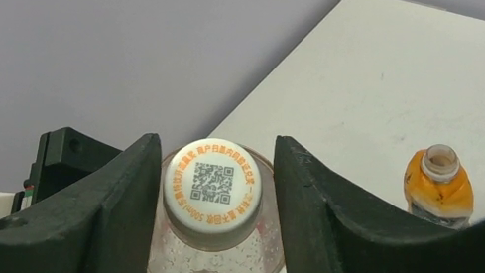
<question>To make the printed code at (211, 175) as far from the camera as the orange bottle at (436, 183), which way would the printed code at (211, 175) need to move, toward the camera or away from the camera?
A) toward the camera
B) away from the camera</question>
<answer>B</answer>
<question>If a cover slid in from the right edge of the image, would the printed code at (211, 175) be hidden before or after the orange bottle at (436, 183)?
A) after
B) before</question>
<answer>A</answer>
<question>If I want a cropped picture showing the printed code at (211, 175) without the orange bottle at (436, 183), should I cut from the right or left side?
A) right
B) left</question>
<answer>A</answer>
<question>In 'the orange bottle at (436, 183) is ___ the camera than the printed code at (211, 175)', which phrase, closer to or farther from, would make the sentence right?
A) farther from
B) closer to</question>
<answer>A</answer>
